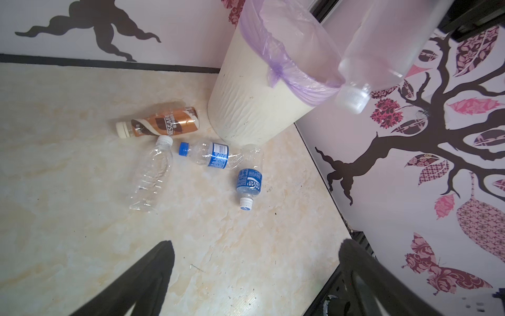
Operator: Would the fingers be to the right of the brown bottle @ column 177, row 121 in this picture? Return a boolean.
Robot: true
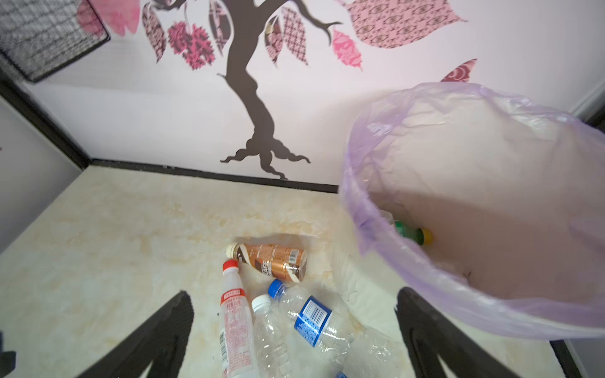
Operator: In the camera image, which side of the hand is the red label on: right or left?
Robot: left
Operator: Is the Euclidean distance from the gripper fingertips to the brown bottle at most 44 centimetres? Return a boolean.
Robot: true
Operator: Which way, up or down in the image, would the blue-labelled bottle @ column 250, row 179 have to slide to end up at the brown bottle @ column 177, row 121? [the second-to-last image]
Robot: up
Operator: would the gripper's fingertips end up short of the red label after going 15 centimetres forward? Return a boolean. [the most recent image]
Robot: true
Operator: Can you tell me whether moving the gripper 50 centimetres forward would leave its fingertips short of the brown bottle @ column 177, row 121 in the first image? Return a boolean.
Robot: false
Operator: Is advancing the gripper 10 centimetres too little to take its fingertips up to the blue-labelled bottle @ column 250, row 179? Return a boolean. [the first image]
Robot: true
